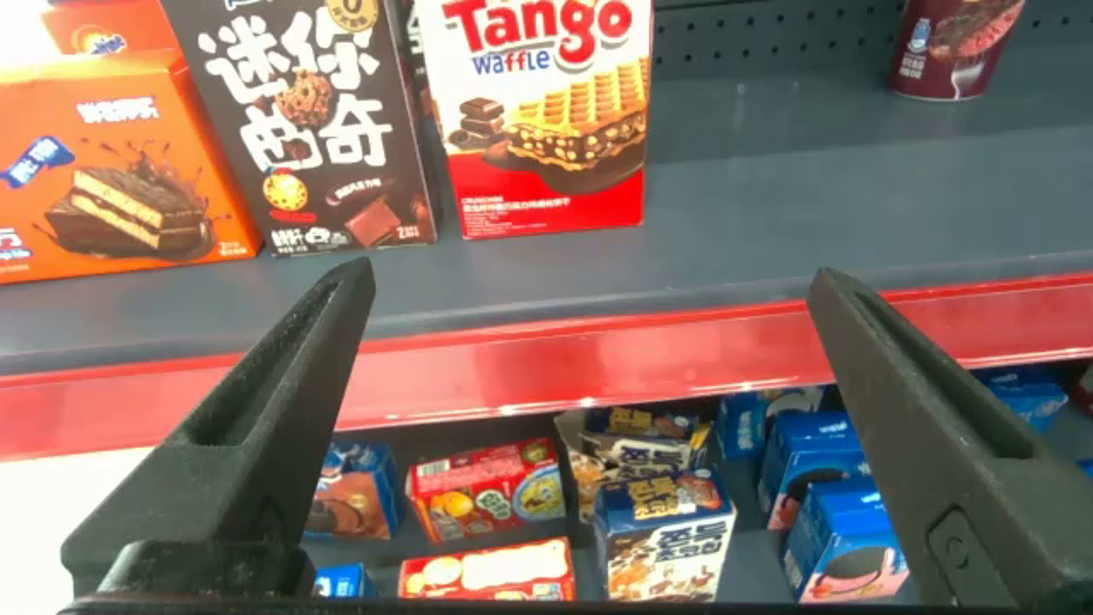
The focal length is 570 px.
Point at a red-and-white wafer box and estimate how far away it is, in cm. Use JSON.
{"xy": [547, 111], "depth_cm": 26.0}
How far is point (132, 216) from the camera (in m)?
0.287
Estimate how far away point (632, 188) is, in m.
0.289
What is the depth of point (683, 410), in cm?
53.0
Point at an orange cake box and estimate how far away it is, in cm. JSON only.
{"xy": [103, 163], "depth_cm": 26.9}
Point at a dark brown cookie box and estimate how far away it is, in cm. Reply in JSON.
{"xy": [308, 127], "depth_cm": 25.9}
